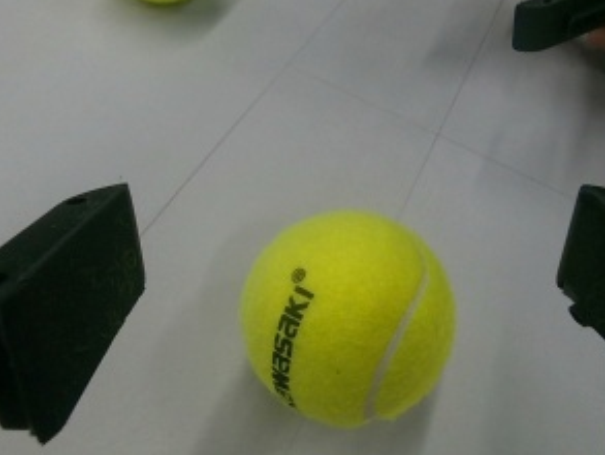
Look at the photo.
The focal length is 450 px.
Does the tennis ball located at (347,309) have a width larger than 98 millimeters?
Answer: no
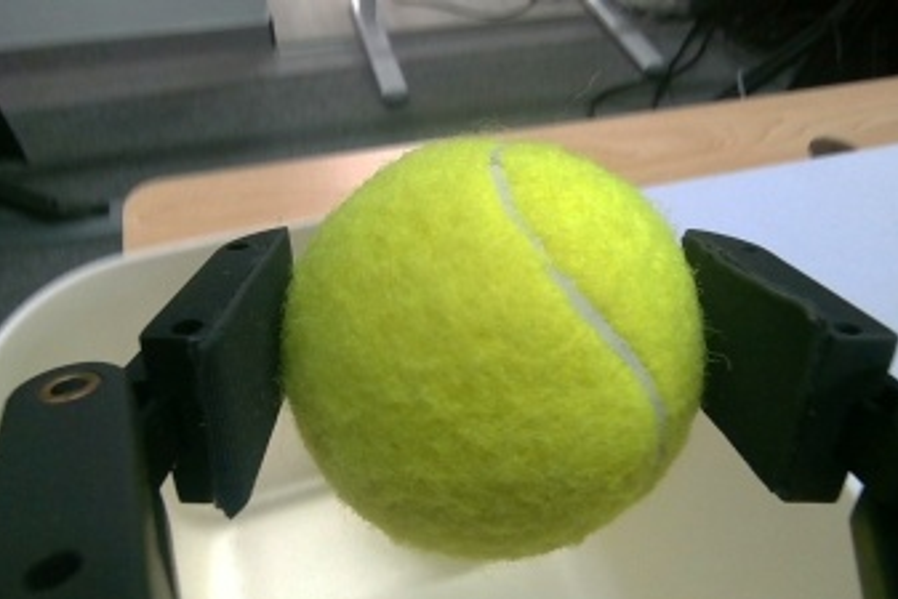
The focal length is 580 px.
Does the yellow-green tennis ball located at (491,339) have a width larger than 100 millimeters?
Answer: no
